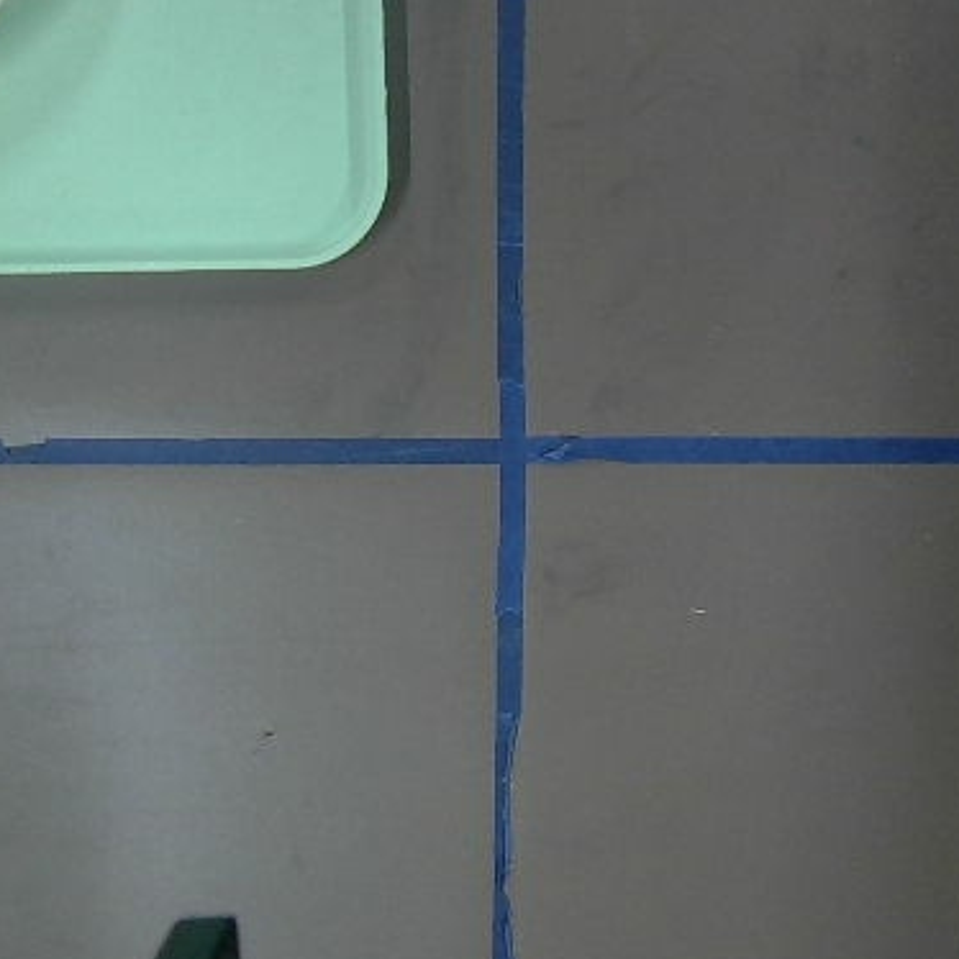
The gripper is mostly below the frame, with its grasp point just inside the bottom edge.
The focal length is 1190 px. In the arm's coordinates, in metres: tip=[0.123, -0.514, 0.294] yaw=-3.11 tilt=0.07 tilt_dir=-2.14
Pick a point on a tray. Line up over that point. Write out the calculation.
Tray: at (170, 101)
Spot straight below the gripper: (518, 622)
Gap right in the picture ~ -0.120 m
Gap up in the picture ~ 0.195 m
Picture right, in the arm's axes = (cos(yaw), sin(yaw)) = (cos(-3.11), sin(-3.11)) = (-1.000, -0.032)
Picture up, in the arm's axes = (-sin(yaw), cos(yaw)) = (0.032, -1.000)
Move = gap right * picture right + gap up * picture up = -0.120 * (-1.000, -0.032) + 0.195 * (0.032, -1.000) = (0.126, -0.191) m
New position = tip + move = (0.123, -0.514) + (0.126, -0.191) = (0.249, -0.705) m
Length of the move = sqrt(0.126**2 + (-0.191)**2) = 0.229 m
Lined up before the move (within 0.02 m)? 0.229 >= 0.02, so no
